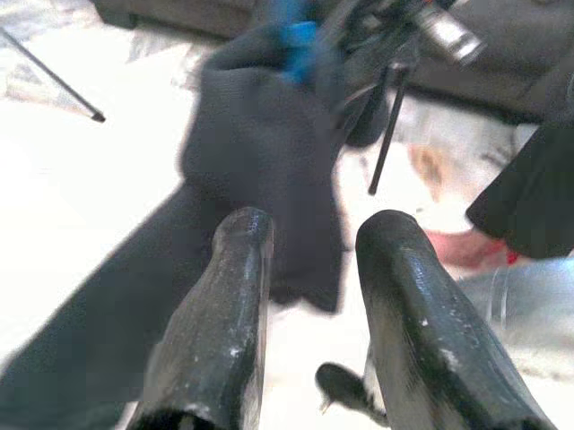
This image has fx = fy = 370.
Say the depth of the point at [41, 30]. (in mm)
1220
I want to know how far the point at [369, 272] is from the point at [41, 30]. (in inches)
61.0
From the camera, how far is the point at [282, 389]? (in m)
0.719
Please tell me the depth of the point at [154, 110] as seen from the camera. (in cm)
107.0
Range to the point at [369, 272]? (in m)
0.090
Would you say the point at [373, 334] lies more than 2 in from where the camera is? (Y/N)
Y
